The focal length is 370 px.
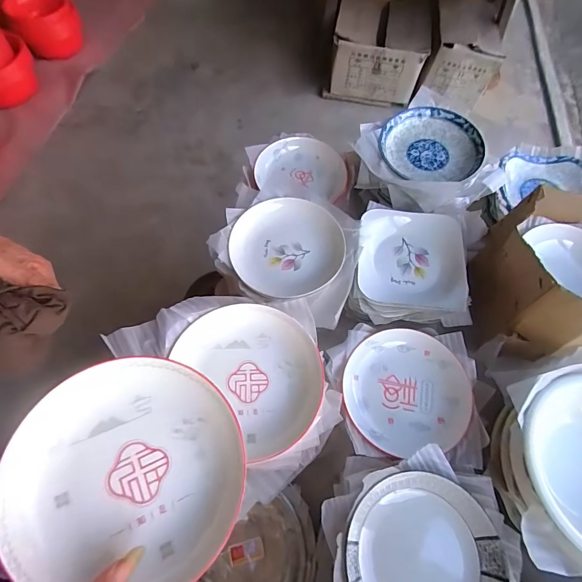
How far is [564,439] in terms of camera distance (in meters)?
0.534

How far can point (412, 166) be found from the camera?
2.485 feet

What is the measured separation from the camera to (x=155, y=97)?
5.935ft

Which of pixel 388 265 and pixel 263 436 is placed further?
pixel 388 265

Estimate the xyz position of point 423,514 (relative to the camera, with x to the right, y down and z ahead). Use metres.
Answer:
(0.193, 0.324, 0.533)

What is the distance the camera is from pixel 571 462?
51.9 cm

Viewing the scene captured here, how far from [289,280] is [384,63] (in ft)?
4.766

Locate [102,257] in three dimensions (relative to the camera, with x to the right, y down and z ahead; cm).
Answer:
(-67.8, -12.1, 131.9)

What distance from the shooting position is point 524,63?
6.308ft

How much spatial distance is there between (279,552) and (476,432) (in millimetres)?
344

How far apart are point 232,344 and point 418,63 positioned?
163.8cm

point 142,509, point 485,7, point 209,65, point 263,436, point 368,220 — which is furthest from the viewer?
point 209,65

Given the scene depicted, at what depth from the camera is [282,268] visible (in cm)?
64.6

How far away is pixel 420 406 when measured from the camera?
593 millimetres

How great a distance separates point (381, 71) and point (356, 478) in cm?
171.8

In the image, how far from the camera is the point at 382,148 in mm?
741

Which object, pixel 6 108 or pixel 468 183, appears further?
pixel 6 108

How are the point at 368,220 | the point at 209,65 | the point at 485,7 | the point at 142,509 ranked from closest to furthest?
the point at 142,509 < the point at 368,220 < the point at 485,7 < the point at 209,65

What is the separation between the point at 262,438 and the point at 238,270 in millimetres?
283

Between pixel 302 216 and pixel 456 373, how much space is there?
14.66 inches

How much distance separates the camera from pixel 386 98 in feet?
5.804

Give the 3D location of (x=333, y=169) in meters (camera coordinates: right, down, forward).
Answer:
(0.094, -0.268, 0.808)
